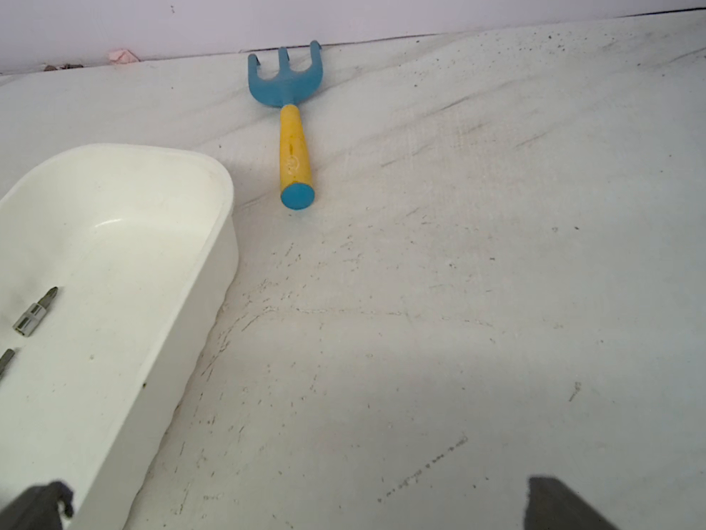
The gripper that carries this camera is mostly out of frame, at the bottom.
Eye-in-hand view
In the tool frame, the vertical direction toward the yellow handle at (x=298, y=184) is down.
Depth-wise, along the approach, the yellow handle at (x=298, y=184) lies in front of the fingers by 266 mm.
